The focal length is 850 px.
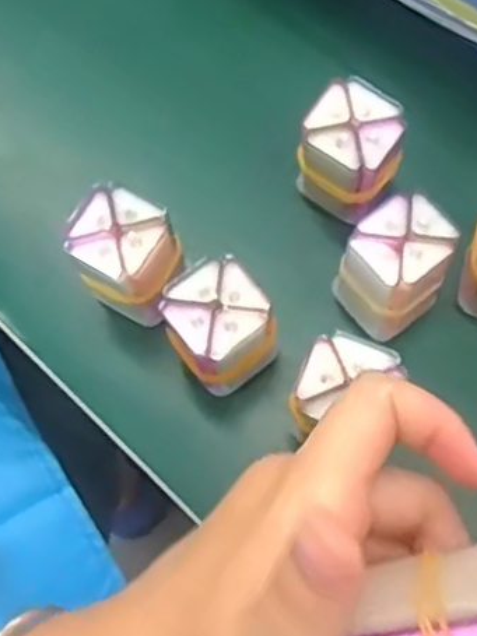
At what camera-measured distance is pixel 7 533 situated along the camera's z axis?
0.493 metres

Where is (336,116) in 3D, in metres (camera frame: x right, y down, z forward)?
(0.037, -0.076, 0.321)

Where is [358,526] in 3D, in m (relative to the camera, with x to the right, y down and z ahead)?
(0.033, 0.058, 0.233)

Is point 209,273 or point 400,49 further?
point 400,49

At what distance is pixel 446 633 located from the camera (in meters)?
0.209

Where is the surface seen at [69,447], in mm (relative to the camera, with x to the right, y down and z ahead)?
(-103, 80, 522)

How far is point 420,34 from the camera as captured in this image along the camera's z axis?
1.451 ft

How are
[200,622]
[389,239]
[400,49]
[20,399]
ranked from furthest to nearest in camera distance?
[20,399] > [400,49] > [389,239] > [200,622]

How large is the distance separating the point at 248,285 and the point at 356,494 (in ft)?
0.331

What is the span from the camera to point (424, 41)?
1.453 feet

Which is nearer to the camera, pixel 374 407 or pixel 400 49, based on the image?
pixel 374 407

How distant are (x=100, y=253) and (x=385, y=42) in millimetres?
222

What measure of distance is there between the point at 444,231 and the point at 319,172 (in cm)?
5.9

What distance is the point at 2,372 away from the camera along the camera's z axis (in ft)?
1.875

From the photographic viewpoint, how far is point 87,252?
0.315m

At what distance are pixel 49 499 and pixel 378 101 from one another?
0.305 m

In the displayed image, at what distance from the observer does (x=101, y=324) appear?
14.71 inches

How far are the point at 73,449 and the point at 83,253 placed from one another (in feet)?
0.755

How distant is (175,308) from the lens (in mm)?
304

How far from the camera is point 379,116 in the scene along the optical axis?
320 mm

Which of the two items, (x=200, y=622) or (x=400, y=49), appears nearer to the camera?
(x=200, y=622)

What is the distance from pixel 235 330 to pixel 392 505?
86 millimetres

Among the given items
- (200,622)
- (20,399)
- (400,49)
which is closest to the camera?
(200,622)
